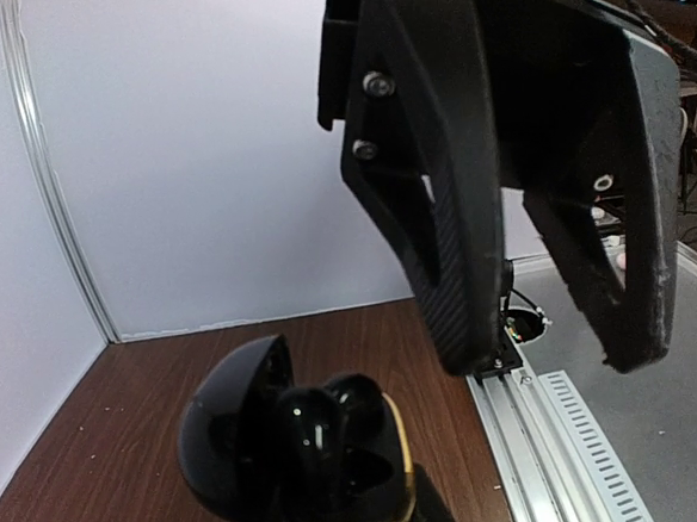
Operator: Which is closest to the camera between pixel (105, 25) and the open black charging case at pixel (229, 439)?
Robot: It looks like the open black charging case at pixel (229, 439) is nearer.
Operator: Check whether the distance from the camera to pixel (88, 234) is below 100 centimeters.
Robot: Yes.
Operator: How much distance separates the camera from pixel (463, 300) in centimetres?
Robot: The depth is 6.0 centimeters.
Operator: Camera distance of pixel (361, 104) in centimetres?
Robot: Roughly 9.3 centimeters from the viewpoint.
Operator: Find the distance between pixel (596, 426) and the camera. Report lengths in centimetres.
Robot: 36.3 centimeters or so.
Operator: depth from camera for pixel (113, 272)
Report lengths in centimetres.
Robot: It's 76.7 centimeters away.
Operator: Pixel (141, 166) is how far from the camera in centimetres?
Robot: Depth: 68.2 centimeters.
